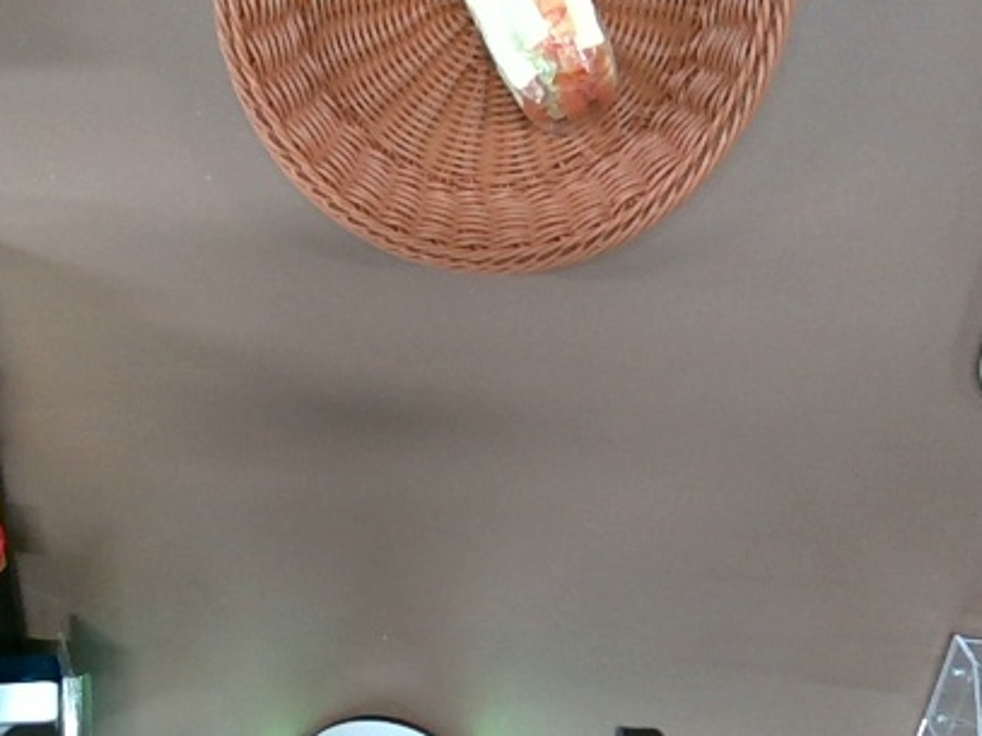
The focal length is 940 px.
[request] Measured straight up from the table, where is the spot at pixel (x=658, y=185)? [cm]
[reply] The spot at pixel (x=658, y=185) is 5.1cm above the table.
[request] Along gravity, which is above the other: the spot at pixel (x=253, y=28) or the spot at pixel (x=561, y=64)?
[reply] The one that's higher is the spot at pixel (x=561, y=64).
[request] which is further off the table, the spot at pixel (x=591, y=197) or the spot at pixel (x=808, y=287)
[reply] The one that's higher is the spot at pixel (x=591, y=197).
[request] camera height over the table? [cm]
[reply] The lens's height over the table is 57.7cm.
